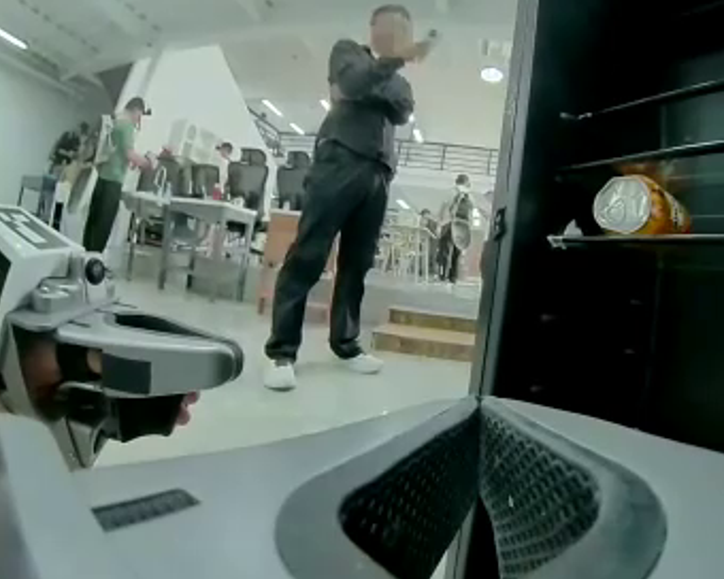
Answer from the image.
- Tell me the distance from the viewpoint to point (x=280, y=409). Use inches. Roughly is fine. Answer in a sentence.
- Point (x=280, y=409) sits 41 in from the camera.
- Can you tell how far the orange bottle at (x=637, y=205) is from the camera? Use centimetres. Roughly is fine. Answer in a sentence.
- From the viewpoint of this photo, the orange bottle at (x=637, y=205) is 18 cm away.
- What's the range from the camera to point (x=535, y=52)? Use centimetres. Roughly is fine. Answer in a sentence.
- Point (x=535, y=52) has a depth from the camera of 23 cm.
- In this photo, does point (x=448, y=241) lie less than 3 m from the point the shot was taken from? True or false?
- false
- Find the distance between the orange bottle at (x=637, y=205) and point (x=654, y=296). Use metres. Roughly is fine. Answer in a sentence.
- The orange bottle at (x=637, y=205) and point (x=654, y=296) sit about 0.25 m from each other.
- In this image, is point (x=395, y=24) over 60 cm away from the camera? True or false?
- true
